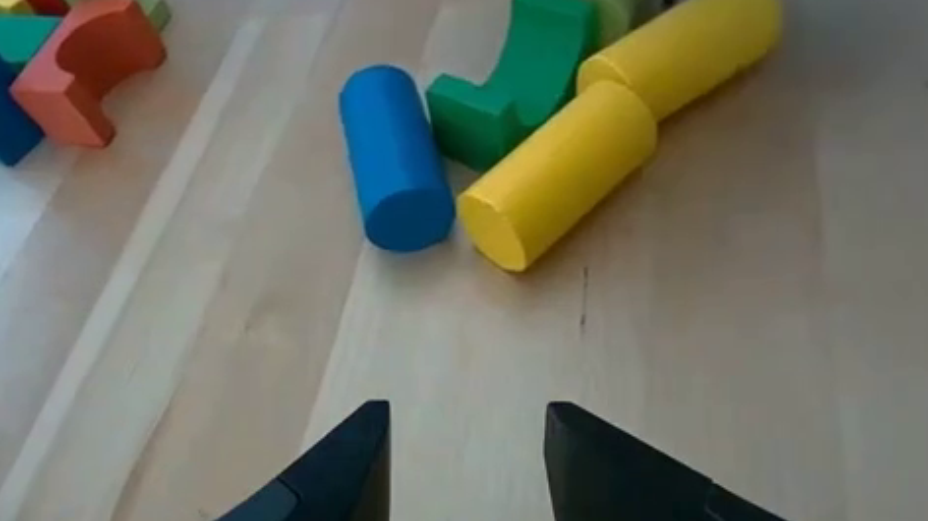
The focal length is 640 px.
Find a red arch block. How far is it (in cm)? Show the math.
Position in the image: (103, 46)
Edges: (46, 131), (142, 11)
Size in the image = sqrt((142 - 46)**2 + (131 - 11)**2) = 154 px
True size ~ 6.7 cm
Distance from the camera = focal length * true size / size in the image = 640 * 6.7 / 154 = 27.8 cm
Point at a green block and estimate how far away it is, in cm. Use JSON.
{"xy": [488, 115], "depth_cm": 20.3}
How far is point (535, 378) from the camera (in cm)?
18.2
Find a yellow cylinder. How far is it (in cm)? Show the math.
Position in the image: (535, 193)
Edges: (476, 246), (642, 101)
Size in the image = sqrt((642 - 476)**2 + (246 - 101)**2) = 220 px
True size ~ 6.5 cm
Distance from the camera = focal length * true size / size in the image = 640 * 6.5 / 220 = 18.9 cm
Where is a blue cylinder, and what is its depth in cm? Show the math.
Position in the image: (396, 160)
Edges: (350, 168), (434, 149)
Size in the image = sqrt((434 - 350)**2 + (168 - 149)**2) = 86 px
True size ~ 2.8 cm
Distance from the camera = focal length * true size / size in the image = 640 * 2.8 / 86 = 20.8 cm
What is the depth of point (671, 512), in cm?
6.7
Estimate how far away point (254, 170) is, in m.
0.245
